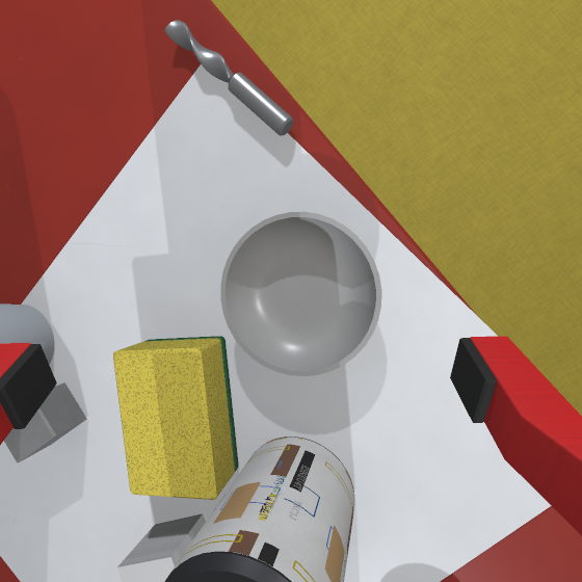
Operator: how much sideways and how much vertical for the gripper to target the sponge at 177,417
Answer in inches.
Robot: left: 2.3; down: 4.7
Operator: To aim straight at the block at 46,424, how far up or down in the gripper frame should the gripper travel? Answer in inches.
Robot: down: 5.9
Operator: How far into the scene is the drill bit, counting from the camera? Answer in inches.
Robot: 9.1
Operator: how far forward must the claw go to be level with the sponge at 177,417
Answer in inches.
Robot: 3.6
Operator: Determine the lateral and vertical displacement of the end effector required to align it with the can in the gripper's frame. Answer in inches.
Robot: right: 0.1; down: 4.5
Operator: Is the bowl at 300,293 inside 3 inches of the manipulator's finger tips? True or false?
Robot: False.
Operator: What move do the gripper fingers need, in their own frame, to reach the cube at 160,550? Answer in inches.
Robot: left: 2.9; down: 8.1; forward: 2.4
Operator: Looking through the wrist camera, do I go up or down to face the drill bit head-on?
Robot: up
